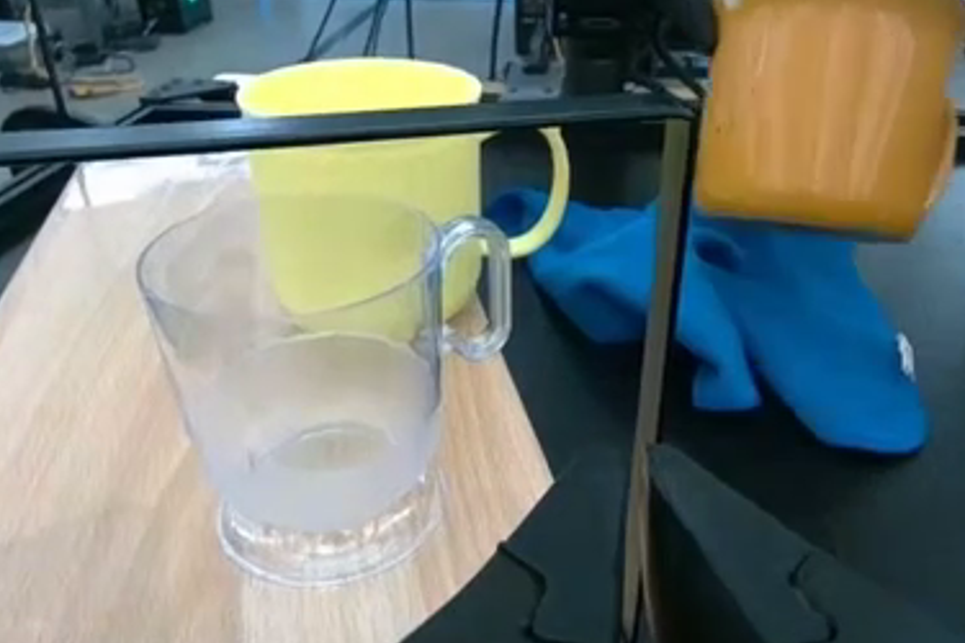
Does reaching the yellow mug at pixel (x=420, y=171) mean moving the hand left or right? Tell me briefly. The answer is left.
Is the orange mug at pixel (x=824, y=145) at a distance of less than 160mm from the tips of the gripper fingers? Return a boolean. False
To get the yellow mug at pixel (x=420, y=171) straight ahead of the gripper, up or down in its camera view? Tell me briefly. Direction: up.
